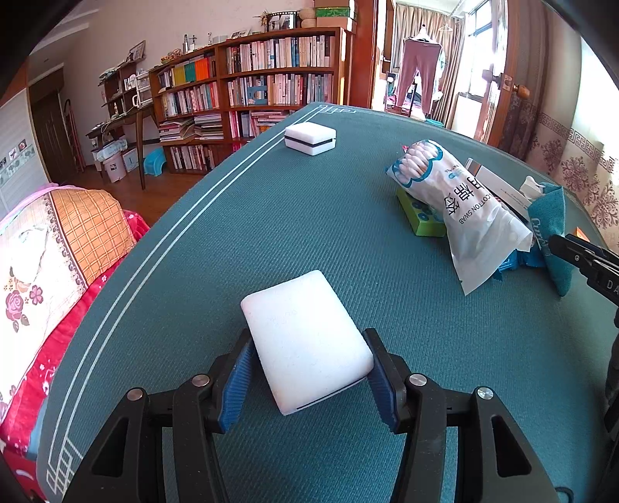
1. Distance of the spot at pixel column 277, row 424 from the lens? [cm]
9.8 cm
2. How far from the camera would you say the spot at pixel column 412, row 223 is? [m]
0.186 m
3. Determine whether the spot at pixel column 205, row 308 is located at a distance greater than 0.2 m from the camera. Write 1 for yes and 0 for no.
0
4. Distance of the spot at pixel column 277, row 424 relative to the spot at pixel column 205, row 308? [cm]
8.3 cm
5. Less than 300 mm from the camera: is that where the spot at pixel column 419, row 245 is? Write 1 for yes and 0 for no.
1
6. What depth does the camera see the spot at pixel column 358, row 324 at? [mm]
134 mm
